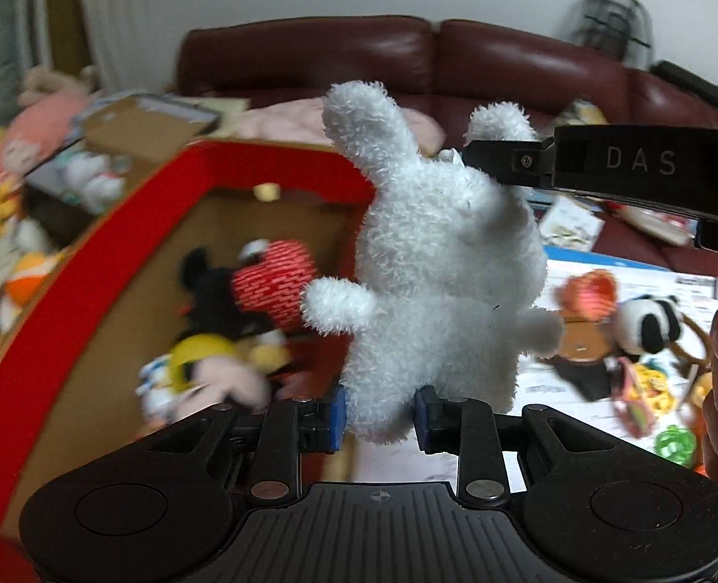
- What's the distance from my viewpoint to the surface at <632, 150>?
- 0.067 m
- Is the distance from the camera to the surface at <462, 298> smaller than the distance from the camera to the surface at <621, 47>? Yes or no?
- Yes
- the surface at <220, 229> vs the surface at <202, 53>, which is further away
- The surface at <202, 53>
